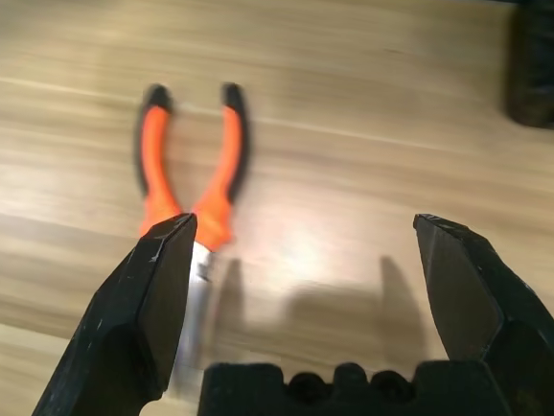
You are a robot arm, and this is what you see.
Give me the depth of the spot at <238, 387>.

5.8 centimetres

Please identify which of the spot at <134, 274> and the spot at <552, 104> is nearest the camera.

the spot at <134, 274>

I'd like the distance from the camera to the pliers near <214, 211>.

19.3 centimetres

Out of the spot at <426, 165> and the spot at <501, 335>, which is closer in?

the spot at <501, 335>

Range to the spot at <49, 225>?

21.1 centimetres

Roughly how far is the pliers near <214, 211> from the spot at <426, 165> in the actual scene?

11.4 centimetres

